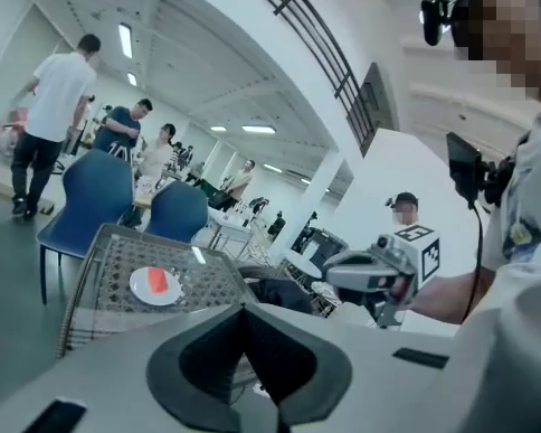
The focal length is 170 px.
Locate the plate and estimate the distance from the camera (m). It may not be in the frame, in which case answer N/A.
(142, 291), 0.339 m
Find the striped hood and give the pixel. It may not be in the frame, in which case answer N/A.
N/A
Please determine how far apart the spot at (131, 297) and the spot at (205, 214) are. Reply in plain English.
That's roughly 0.919 m.
